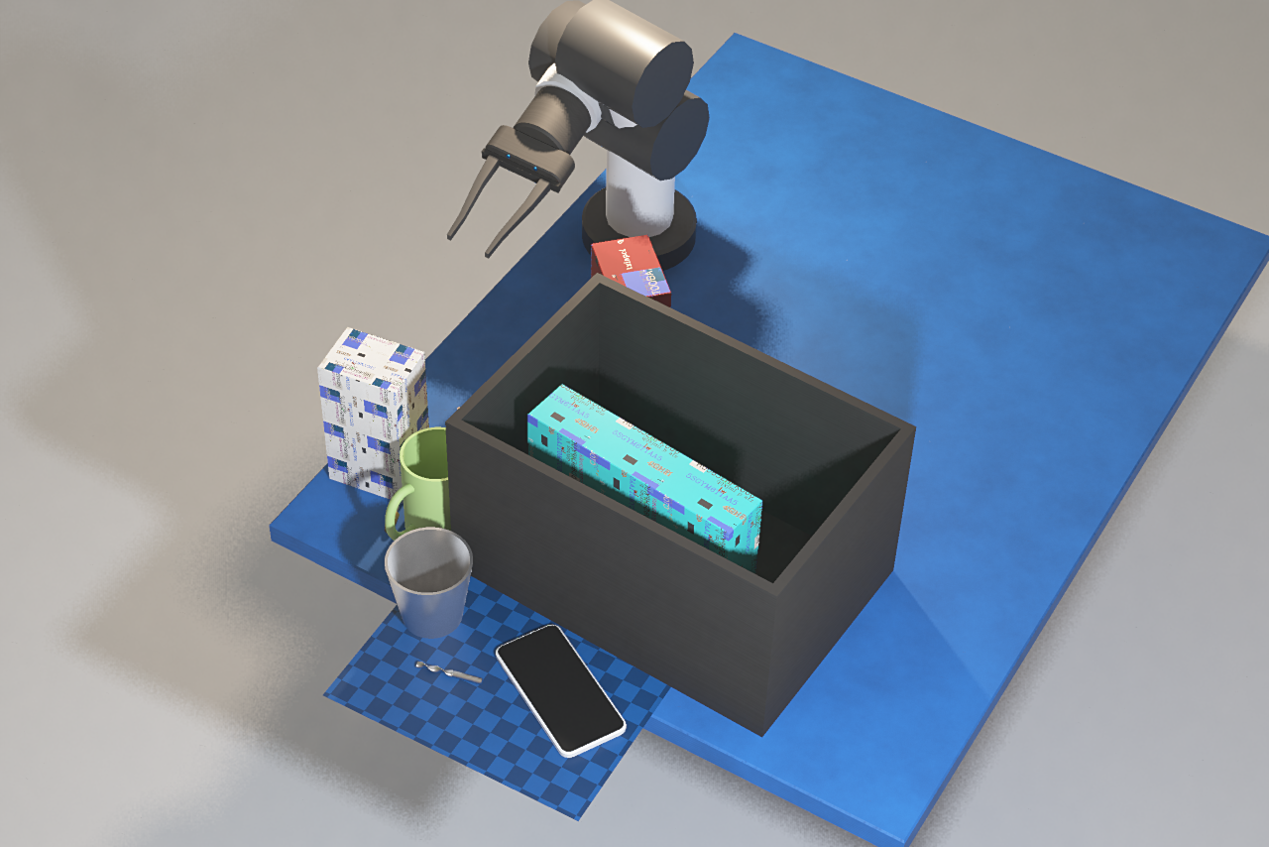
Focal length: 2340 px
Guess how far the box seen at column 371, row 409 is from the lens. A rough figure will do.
roughly 2.4 m
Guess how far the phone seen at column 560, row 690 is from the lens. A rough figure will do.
roughly 2.3 m
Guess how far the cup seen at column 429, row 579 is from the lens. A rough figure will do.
roughly 2.4 m
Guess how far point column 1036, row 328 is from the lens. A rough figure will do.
roughly 2.7 m
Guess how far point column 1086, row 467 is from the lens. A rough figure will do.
roughly 2.6 m
